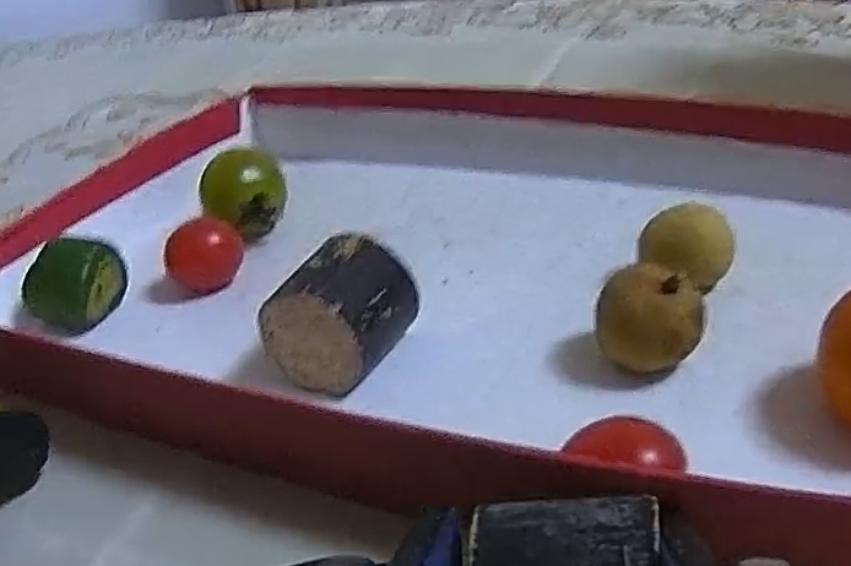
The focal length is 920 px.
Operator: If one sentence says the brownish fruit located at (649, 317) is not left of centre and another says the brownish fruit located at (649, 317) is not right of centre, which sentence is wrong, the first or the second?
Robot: The second.
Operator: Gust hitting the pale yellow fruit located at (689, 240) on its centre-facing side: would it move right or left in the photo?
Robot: Right.
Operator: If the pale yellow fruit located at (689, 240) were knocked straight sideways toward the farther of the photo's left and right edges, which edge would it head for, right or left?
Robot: Left.
